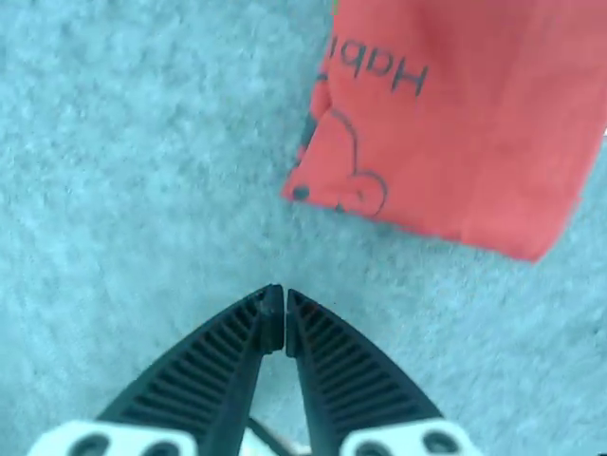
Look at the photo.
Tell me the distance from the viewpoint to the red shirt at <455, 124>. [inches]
About 8.8 in
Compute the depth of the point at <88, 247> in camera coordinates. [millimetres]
About 247 mm
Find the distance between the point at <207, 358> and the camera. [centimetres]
About 9.9 cm
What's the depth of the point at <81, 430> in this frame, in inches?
About 2.8 in
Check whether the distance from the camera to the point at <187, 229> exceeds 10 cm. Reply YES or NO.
YES
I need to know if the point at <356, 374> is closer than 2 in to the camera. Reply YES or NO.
NO
